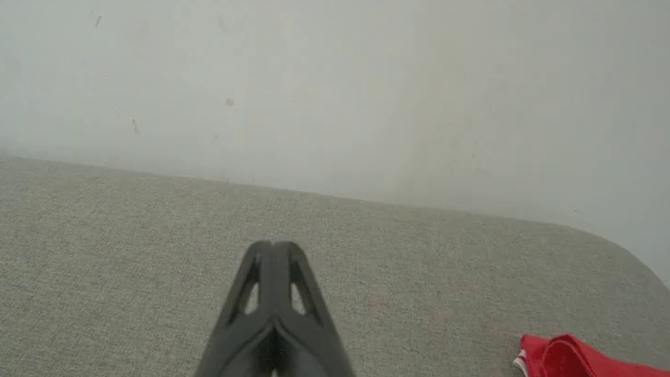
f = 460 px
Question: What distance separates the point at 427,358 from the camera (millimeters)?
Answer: Its depth is about 291 mm.

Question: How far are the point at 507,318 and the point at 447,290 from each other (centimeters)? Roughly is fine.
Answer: About 4 cm apart.

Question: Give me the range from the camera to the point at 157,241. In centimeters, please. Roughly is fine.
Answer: 35 cm or so.

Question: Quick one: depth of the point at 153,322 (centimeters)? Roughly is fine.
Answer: It's roughly 27 cm from the lens.

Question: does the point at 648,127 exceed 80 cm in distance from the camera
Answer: No

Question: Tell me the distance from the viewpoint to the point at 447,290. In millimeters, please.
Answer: Somewhere near 356 mm.

